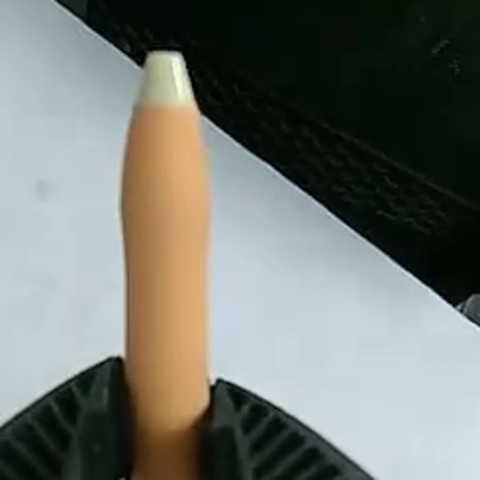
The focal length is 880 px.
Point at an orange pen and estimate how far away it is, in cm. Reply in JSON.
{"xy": [167, 234], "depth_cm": 12.9}
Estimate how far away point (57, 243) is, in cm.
46.1
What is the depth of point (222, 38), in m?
0.718
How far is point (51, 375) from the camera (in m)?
0.423
